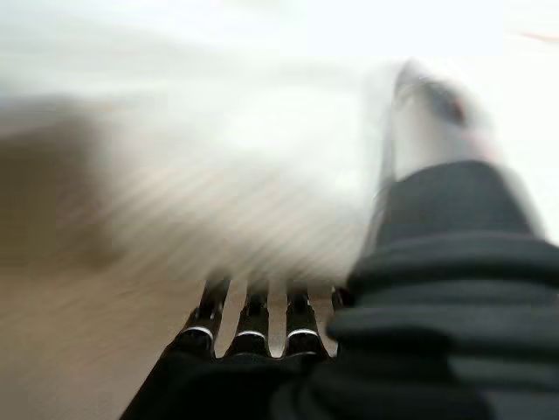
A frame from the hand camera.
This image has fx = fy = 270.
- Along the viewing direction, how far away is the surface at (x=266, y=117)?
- Approximately 14.8 centimetres.
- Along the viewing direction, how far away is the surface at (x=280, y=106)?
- Approximately 15.0 centimetres.
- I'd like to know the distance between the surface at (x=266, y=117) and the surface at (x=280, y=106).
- Roughly 1.1 centimetres in a straight line.
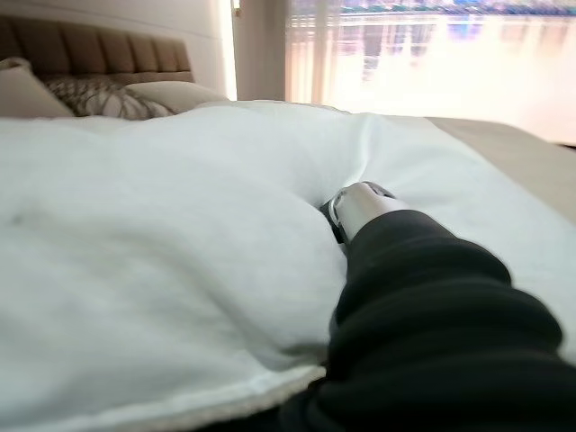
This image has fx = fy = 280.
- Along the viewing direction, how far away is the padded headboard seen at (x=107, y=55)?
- Approximately 129.9 centimetres.
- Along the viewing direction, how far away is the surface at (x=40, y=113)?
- Approximately 83.0 centimetres.
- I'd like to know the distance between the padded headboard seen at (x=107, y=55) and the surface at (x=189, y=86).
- Roughly 37.1 centimetres in a straight line.
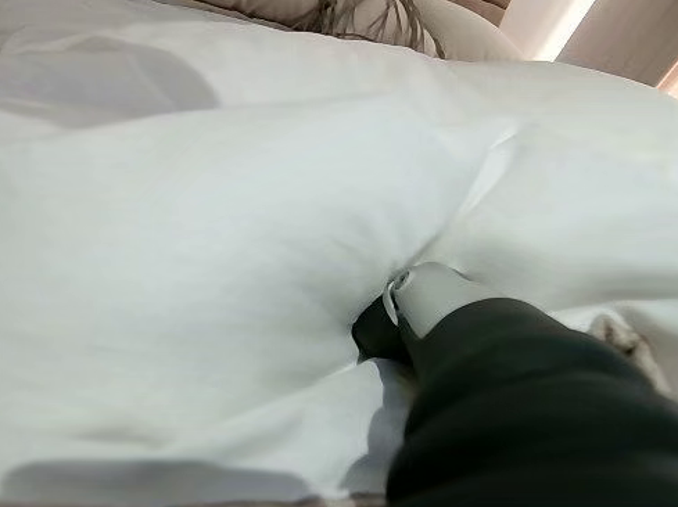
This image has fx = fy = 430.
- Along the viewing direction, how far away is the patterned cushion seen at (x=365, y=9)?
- Approximately 98.3 centimetres.
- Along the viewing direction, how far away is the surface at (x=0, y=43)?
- Approximately 41.0 centimetres.
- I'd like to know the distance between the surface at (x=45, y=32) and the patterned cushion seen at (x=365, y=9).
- Roughly 71.1 centimetres in a straight line.
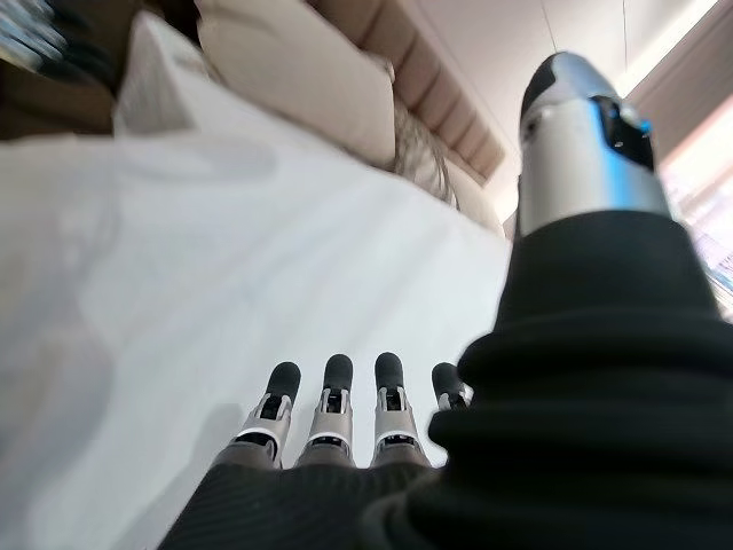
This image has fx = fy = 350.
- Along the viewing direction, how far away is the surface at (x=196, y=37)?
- Approximately 79.1 centimetres.
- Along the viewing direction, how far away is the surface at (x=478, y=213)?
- Approximately 130.3 centimetres.
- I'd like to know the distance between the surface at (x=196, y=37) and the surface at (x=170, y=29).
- Roughly 6.4 centimetres in a straight line.
